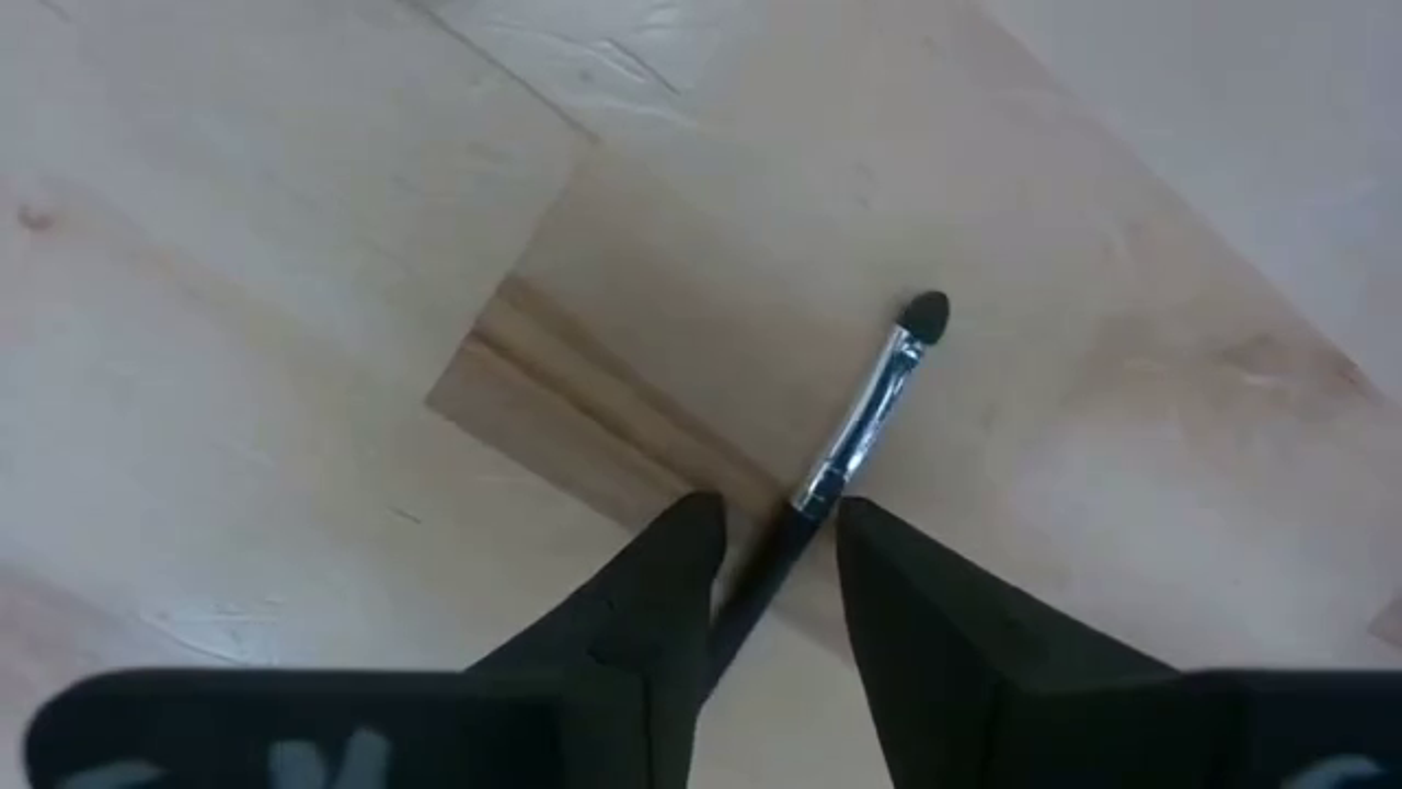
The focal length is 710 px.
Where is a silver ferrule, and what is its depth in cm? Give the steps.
Pixel: (848, 448)
Opposite edges: (805, 516), (913, 338)
Size in the image = sqrt((913 - 805)^2 + (516 - 338)^2) = 208 px
Real size ≈ 2.9 cm
Distance from the camera = focal length * real size / size in the image = 710 * 2.9 / 208 = 9.9 cm
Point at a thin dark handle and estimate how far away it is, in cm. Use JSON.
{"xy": [791, 533], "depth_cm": 10.2}
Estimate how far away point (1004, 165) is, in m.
0.09
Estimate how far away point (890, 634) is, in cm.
8.2
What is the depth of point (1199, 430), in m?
0.11
